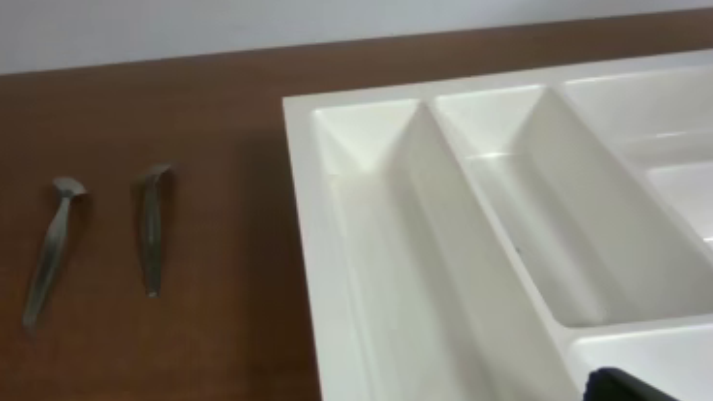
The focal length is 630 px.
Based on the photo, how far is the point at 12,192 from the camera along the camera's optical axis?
42.1cm

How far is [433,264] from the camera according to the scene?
365 mm

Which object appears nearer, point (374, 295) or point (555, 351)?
point (555, 351)

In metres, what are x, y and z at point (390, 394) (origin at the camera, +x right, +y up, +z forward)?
(0.015, -0.090, 0.298)

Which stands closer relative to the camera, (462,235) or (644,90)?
(462,235)

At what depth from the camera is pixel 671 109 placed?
17.30 inches

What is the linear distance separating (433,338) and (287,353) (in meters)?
0.073

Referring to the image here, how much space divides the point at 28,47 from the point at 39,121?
0.114 metres

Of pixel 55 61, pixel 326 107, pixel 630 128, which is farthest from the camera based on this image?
pixel 55 61

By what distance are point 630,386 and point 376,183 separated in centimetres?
34.0

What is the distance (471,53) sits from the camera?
57.4cm

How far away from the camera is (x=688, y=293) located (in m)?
0.299

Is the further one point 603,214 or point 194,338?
point 603,214

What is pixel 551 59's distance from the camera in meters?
0.557

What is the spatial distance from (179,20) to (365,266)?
0.340 metres

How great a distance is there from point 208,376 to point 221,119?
24.9cm

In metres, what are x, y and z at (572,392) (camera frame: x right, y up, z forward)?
(0.079, -0.071, 0.243)

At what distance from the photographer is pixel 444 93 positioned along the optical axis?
412 mm

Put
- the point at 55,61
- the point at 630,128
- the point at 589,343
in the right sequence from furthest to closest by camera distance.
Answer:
1. the point at 55,61
2. the point at 630,128
3. the point at 589,343

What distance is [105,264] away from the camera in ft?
1.192

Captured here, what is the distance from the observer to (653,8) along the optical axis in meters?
0.633

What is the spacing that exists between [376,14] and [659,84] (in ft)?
0.870

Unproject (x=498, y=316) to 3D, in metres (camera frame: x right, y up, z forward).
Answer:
(0.065, -0.054, 0.304)
